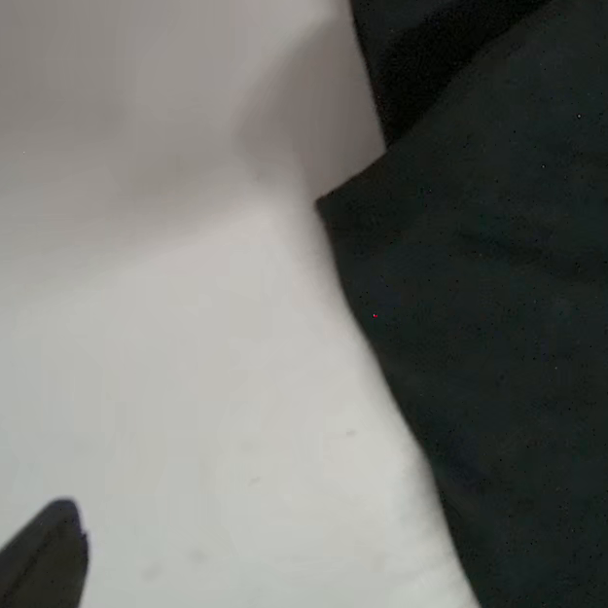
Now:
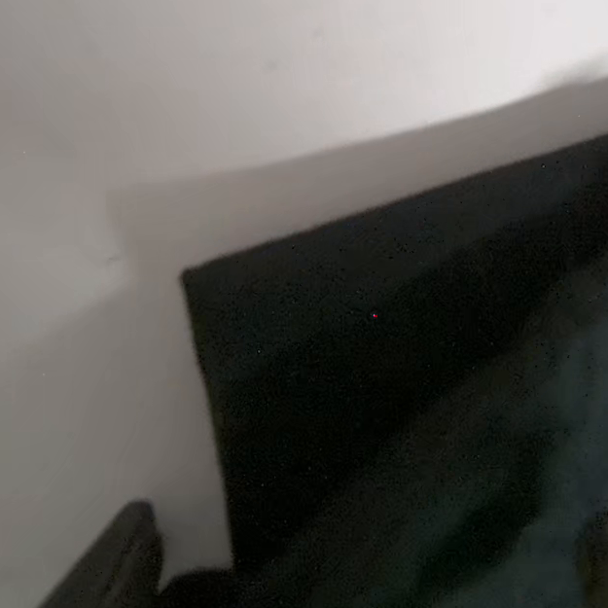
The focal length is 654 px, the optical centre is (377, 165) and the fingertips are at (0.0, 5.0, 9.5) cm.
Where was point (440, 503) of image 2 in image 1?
[504, 121]
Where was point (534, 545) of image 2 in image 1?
[583, 156]
